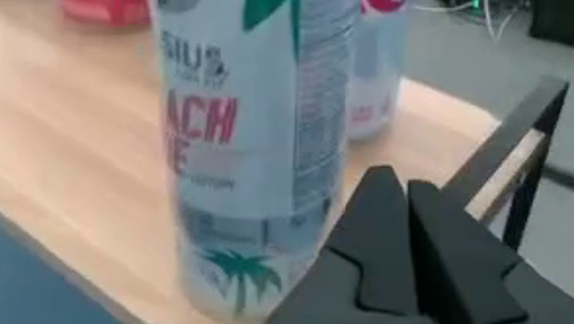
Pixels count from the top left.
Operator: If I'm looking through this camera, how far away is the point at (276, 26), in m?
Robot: 0.151
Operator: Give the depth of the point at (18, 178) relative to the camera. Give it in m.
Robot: 0.267
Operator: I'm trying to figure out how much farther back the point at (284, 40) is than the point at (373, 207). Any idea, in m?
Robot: 0.064
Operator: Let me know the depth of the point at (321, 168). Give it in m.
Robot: 0.185
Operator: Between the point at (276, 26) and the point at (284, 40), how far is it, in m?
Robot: 0.004
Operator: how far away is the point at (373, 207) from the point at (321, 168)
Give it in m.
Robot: 0.095
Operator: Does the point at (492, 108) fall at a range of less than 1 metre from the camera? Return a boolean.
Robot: false
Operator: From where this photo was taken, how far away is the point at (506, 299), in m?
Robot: 0.065
